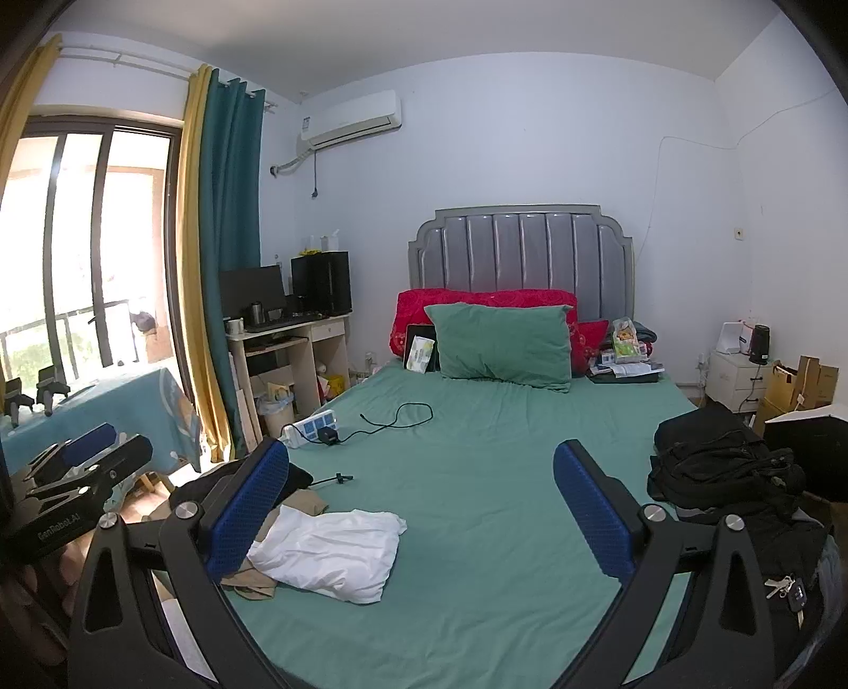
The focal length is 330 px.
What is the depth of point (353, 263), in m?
2.30
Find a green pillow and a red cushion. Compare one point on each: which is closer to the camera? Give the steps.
Green pillow: pixel (517, 345), depth ≈ 137.2 cm
Red cushion: pixel (413, 300), depth ≈ 179.5 cm
Depths: 137.2 < 179.5
Closer: green pillow
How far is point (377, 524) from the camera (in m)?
0.55
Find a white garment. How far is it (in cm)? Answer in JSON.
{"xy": [339, 556], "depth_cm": 47.9}
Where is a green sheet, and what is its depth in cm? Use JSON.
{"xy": [496, 592], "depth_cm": 42.3}
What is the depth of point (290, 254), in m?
2.38
